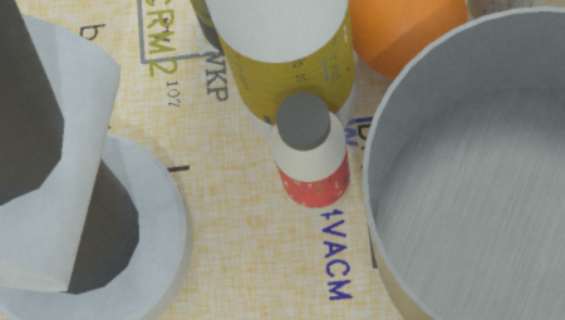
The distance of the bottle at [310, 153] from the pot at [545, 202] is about 174mm.
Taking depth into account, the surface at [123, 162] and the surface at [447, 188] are 209mm apart.
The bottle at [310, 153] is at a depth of 649mm.
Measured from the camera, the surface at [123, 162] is 734mm away.
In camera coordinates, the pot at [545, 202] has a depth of 732mm.
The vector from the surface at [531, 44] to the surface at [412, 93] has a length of 78mm.
